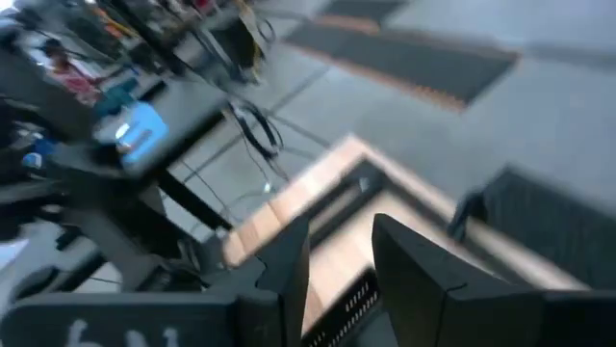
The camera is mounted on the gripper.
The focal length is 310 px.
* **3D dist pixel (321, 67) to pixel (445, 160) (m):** 1.4
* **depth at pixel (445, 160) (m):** 1.5
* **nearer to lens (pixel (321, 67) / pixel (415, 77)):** pixel (415, 77)
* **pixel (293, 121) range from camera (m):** 2.4
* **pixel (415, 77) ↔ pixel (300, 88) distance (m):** 0.9
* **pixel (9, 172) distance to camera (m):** 0.2
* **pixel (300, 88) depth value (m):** 2.6
